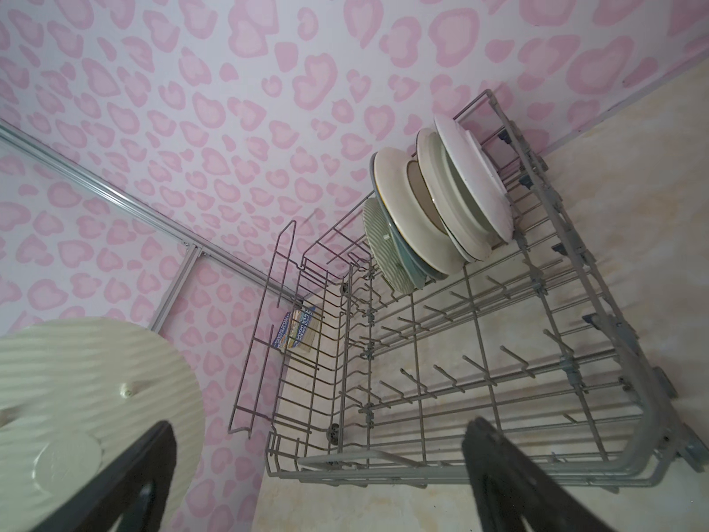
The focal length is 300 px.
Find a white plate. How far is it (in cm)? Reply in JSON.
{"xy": [426, 237], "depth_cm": 40.5}
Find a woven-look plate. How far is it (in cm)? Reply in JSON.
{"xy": [376, 226], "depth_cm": 47.7}
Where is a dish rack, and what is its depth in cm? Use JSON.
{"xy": [349, 435], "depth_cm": 55.3}
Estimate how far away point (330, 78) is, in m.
0.527
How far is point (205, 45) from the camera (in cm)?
53.3
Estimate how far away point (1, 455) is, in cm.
17.7
